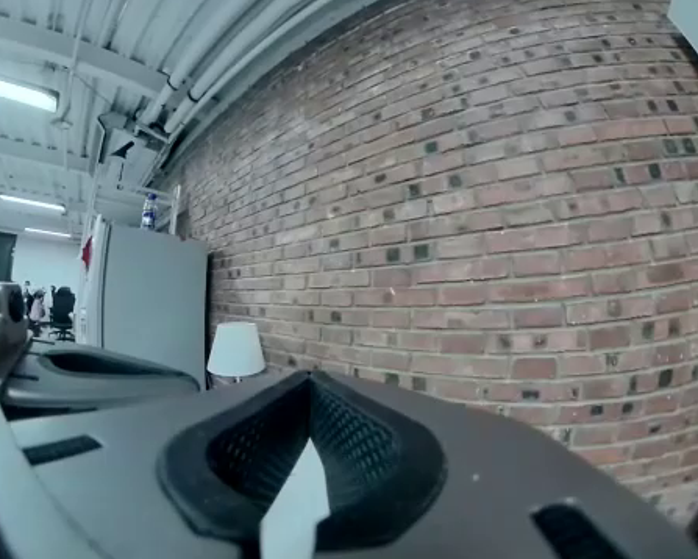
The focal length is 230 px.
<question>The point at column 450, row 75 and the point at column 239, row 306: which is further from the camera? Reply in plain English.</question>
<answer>The point at column 239, row 306, I'd say.</answer>
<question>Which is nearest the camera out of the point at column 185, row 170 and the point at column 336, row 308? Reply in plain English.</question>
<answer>The point at column 336, row 308, it seems.</answer>
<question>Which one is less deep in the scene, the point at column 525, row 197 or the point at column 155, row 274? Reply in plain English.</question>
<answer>The point at column 525, row 197 sits closer.</answer>
